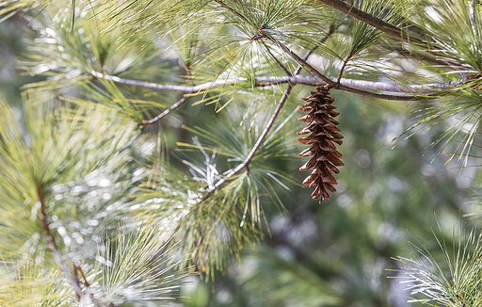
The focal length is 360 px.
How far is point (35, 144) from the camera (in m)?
0.502
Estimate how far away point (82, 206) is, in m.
0.583
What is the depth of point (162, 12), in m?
0.371
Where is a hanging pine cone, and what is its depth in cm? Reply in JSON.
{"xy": [321, 142], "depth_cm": 39.0}
